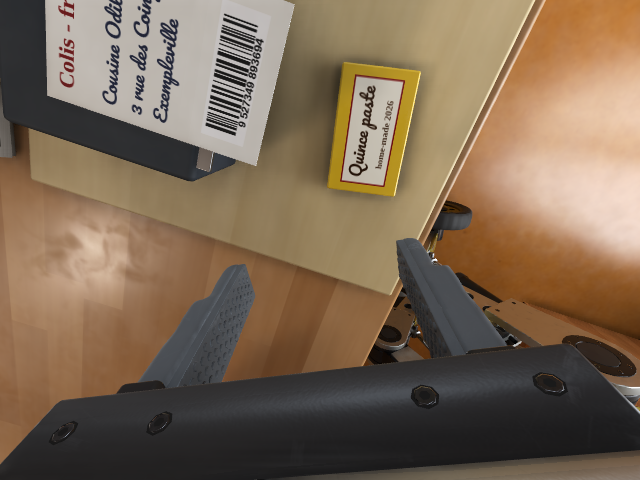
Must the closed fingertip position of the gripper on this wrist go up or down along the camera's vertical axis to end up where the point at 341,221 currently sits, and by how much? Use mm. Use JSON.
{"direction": "up", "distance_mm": 30}

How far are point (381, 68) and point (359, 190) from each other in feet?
0.268

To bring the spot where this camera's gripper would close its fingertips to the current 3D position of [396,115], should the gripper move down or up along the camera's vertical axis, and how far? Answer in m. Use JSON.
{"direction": "up", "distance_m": 0.100}

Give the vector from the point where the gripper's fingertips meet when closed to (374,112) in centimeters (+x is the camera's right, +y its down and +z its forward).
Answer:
(3.6, -10.3, 5.8)

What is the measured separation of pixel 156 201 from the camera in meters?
0.259

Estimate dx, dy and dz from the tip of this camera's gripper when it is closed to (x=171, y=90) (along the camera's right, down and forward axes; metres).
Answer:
(-0.077, -0.091, 0.003)

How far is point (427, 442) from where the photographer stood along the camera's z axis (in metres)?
0.047

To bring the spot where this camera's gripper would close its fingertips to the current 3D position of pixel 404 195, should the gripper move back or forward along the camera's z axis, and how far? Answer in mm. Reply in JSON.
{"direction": "forward", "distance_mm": 90}

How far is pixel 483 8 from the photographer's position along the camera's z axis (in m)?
0.194

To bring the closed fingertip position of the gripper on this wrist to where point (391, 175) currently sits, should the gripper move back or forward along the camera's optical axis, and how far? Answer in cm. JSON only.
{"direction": "forward", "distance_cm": 7.3}

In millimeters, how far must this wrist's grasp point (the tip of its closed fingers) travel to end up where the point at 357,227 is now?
110

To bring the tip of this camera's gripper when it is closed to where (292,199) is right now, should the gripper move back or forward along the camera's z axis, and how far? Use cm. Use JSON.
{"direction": "forward", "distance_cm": 9.8}

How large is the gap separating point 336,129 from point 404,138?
48mm

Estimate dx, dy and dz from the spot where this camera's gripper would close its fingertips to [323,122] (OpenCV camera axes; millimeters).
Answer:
(1, -102, 74)

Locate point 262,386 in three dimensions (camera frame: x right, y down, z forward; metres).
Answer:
(-0.012, 0.030, 0.063)

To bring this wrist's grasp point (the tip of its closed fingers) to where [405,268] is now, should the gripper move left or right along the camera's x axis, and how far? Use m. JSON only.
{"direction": "right", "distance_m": 0.034}

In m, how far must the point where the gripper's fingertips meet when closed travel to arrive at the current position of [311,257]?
0.116

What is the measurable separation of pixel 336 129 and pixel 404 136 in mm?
48

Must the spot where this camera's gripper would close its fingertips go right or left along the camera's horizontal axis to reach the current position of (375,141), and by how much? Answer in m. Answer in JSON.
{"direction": "right", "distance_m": 0.038}

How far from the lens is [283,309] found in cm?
30.5
